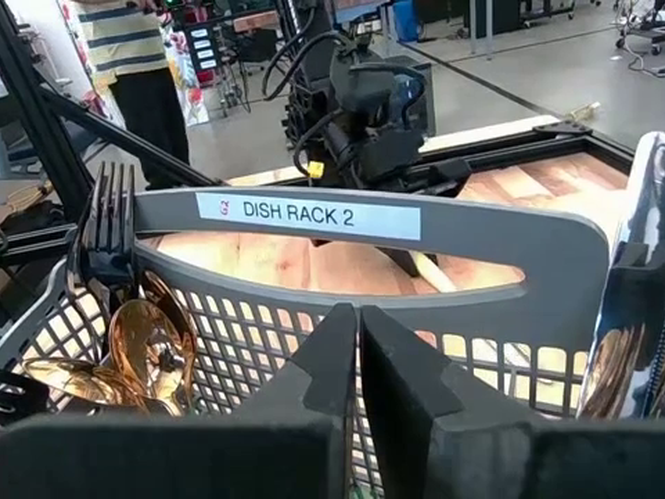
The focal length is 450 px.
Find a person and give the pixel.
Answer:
(132, 75)

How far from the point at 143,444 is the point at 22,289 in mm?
2032

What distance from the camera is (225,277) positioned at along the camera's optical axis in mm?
211

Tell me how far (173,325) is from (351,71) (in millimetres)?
311

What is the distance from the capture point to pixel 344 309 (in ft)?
0.331

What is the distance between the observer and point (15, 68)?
53.5cm

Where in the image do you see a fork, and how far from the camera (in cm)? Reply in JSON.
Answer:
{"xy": [114, 208], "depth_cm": 21.6}

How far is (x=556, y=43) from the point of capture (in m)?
4.343

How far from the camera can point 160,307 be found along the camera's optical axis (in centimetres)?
23.0

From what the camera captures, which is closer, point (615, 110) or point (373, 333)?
point (373, 333)

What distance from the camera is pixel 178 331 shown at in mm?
233

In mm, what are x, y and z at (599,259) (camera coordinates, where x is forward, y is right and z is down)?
(136, 79, 3)

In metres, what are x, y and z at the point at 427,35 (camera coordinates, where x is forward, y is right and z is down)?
(4.962, 1.036, -2.348)

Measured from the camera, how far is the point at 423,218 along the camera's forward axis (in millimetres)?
151

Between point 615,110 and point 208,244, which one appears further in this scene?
point 615,110

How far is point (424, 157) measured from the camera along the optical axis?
689 mm

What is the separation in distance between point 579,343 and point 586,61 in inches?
170.12

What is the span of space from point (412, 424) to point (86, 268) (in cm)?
20.2

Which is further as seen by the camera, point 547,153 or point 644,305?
point 547,153
